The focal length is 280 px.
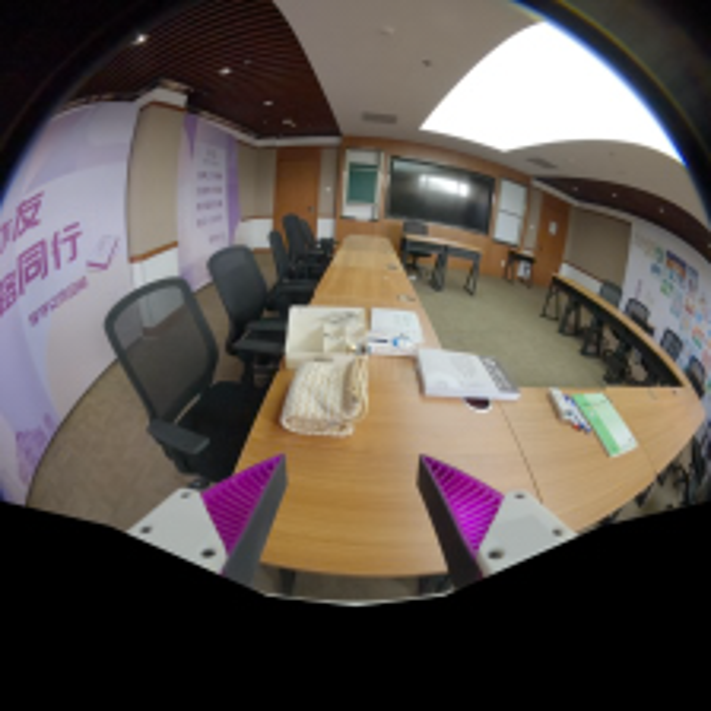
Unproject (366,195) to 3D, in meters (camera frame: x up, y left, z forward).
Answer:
(3.160, -0.212, 4.872)

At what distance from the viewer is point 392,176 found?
15.184 feet

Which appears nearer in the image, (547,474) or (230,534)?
(230,534)

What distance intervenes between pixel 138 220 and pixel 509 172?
6.550m

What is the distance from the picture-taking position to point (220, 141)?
2.697 metres

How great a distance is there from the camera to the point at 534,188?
4507mm

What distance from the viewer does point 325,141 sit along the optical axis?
4.195 metres

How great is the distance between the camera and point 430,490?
11.9 cm

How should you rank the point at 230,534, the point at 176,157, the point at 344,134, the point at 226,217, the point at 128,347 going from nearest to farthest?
the point at 230,534 < the point at 128,347 < the point at 176,157 < the point at 226,217 < the point at 344,134

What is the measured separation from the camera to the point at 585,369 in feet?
7.908

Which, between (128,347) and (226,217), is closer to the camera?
(128,347)

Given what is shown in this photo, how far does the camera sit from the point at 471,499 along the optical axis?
0.315 feet

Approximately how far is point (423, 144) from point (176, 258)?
15.964 ft

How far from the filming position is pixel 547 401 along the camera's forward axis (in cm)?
67.5

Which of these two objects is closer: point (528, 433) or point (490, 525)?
point (490, 525)

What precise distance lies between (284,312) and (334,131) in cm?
439.6

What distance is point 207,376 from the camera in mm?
1067

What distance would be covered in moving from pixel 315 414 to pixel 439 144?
565.5 cm

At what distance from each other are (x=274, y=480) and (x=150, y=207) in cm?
283.4

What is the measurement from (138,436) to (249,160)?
5.037m

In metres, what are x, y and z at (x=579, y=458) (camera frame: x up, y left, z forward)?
(-0.260, -0.558, 0.479)

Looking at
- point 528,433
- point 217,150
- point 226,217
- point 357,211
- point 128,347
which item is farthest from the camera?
point 357,211

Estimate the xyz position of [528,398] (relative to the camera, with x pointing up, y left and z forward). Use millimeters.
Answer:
(-127, -498, 684)
